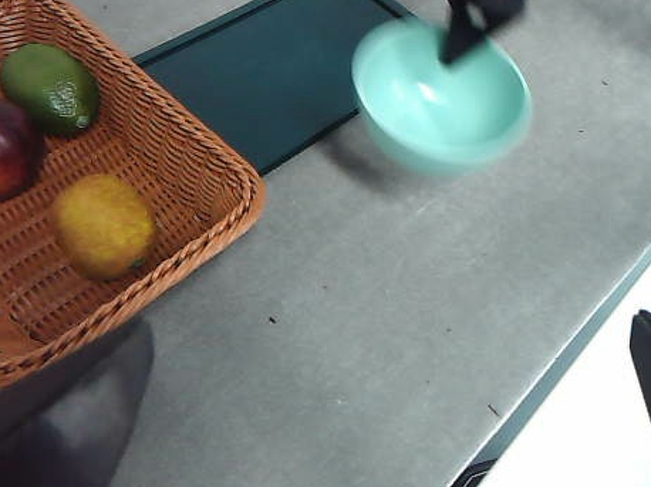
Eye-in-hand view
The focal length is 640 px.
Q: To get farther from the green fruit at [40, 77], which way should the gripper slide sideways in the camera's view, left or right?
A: right
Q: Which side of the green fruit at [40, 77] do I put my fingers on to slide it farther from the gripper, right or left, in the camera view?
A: right
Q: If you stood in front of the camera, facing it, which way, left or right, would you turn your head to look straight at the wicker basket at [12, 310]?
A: right
